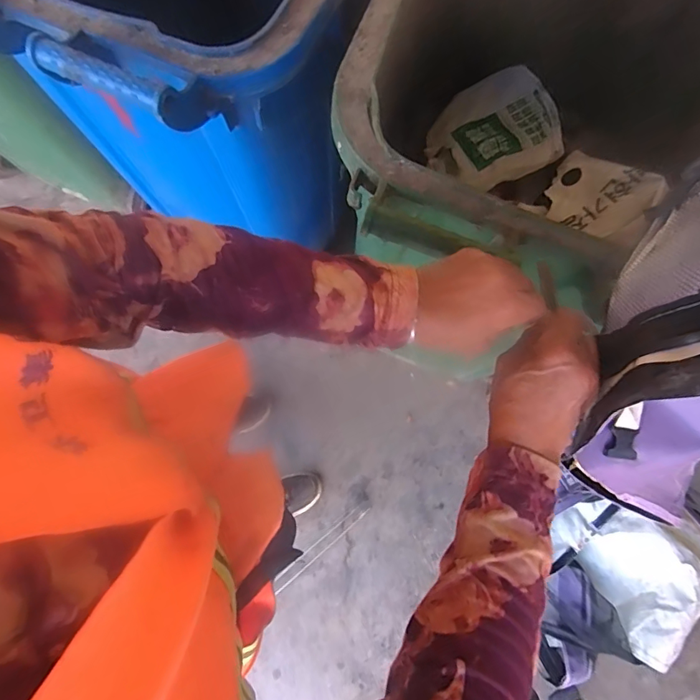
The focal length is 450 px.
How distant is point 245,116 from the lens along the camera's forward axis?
1.904ft

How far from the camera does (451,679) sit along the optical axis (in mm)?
268

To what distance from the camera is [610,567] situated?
3.927ft

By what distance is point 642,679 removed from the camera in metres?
1.220

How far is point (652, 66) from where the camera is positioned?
78.4 cm

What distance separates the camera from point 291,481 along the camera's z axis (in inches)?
48.18

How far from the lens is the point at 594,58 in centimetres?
81.7

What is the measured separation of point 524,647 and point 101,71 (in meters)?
0.600

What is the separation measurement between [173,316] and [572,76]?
0.909m

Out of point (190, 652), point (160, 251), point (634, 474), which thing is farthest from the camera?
point (634, 474)

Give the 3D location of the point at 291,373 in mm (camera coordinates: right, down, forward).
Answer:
(-175, 70, 1350)

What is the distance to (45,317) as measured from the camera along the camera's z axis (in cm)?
24.3

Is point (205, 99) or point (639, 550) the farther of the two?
point (639, 550)

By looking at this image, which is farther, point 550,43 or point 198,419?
point 550,43

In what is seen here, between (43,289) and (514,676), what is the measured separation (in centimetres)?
34.9

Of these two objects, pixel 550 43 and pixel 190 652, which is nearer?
pixel 190 652

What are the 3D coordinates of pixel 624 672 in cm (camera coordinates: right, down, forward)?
(75.6, 89.0, 124.1)

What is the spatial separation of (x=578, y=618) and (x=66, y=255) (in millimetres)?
1421

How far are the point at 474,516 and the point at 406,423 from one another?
39.87 inches

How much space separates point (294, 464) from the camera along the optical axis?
1309 millimetres

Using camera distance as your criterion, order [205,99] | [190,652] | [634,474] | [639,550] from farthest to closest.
1. [639,550]
2. [205,99]
3. [634,474]
4. [190,652]

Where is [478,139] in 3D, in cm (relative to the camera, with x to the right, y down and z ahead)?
(24.8, -40.7, 87.0)

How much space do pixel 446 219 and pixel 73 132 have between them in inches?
41.85
